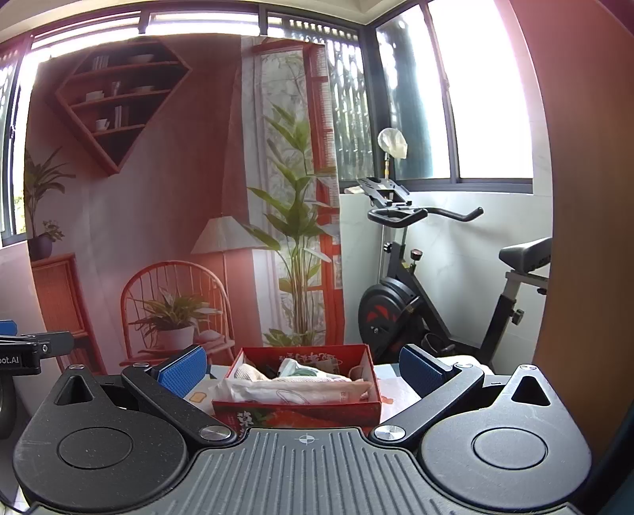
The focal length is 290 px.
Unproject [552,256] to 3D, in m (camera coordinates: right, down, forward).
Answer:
(0.500, -0.042, 0.436)

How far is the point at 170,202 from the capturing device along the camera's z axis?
92.7 centimetres

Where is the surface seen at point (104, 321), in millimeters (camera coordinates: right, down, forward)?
(-717, 161, 889)

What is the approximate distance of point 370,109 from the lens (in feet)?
5.707

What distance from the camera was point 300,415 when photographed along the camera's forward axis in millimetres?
483

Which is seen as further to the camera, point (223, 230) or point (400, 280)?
point (400, 280)

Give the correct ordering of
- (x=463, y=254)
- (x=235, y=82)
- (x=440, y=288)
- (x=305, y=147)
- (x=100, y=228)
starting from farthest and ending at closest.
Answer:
(x=440, y=288) → (x=463, y=254) → (x=305, y=147) → (x=235, y=82) → (x=100, y=228)

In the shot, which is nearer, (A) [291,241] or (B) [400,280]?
(A) [291,241]

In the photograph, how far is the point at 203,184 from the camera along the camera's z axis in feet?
3.166

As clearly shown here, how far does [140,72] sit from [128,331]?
3.142ft

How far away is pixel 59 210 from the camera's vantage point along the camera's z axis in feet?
2.444

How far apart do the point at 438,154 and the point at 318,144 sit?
2.642 ft

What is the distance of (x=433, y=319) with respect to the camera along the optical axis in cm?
116.7

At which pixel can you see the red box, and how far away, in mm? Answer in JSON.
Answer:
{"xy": [295, 410], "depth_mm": 481}

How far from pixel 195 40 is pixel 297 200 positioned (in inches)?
31.15

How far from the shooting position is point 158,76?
793mm

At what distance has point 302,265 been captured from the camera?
1188 millimetres

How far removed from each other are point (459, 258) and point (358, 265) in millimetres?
591
